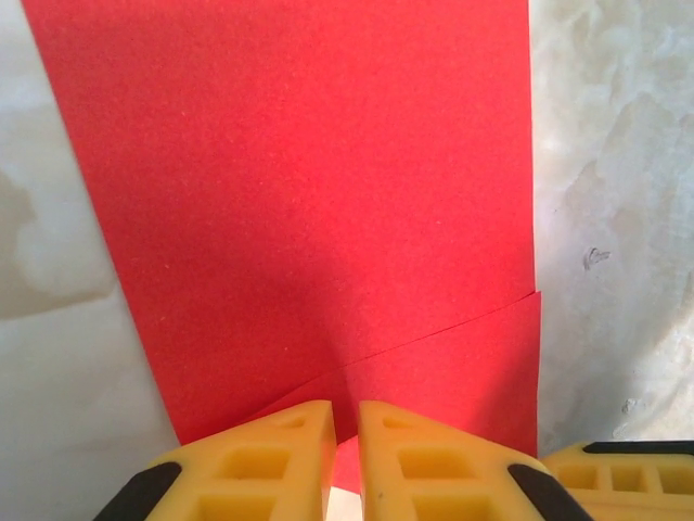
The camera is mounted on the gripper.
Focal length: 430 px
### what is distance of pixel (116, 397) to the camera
7.2 cm.

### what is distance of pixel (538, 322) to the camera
12.7 cm.

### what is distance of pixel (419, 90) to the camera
9.0 cm.

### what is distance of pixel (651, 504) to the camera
9.9 cm.

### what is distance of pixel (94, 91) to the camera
6.3 cm.

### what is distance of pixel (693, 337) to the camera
18.7 cm.

